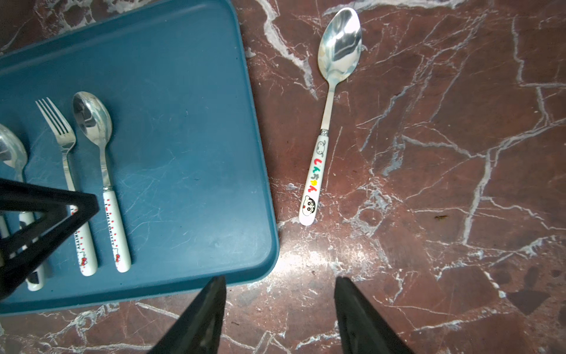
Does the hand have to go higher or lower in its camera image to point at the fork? Up.
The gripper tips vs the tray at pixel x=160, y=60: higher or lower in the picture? Lower.
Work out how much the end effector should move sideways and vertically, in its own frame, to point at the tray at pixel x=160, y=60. 125 mm to the left, 94 mm up.
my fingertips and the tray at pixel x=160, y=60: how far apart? 230 mm.
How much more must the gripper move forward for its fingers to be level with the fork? 152 mm.
